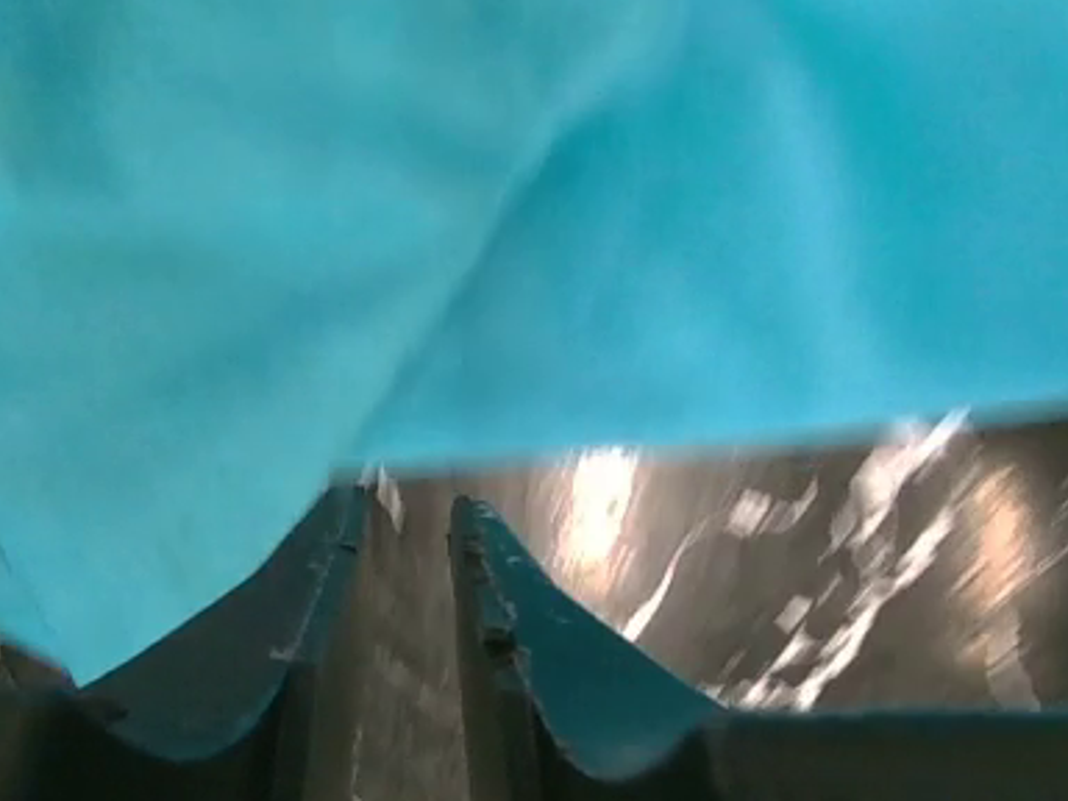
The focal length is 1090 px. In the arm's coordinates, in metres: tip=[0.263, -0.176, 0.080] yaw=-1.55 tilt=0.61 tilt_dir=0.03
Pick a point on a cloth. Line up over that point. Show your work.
Cloth: pixel (223, 112)
Where the gripper would land: (414, 396)
Offset right in the picture ≈ -0.037 m
Offset up in the picture ≈ 0.055 m
Picture right, in the arm's axes = (cos(yaw), sin(yaw)) = (cos(-1.55), sin(-1.55)) = (0.021, -1.000)
Picture up, in the arm's axes = (-sin(yaw), cos(yaw)) = (1.000, 0.021)
Move = offset right × picture right + offset up × picture up = -0.037 × (0.021, -1.000) + 0.055 × (1.000, 0.021) = (0.054, 0.038) m
Target = tip + move = (0.263, -0.176) + (0.054, 0.038) = (0.317, -0.138) m
Length of the move = √(0.054² + 0.038²) = 0.066 m
Lined up before the move (within 0.02 m)? 0.066 ≥ 0.02, so no
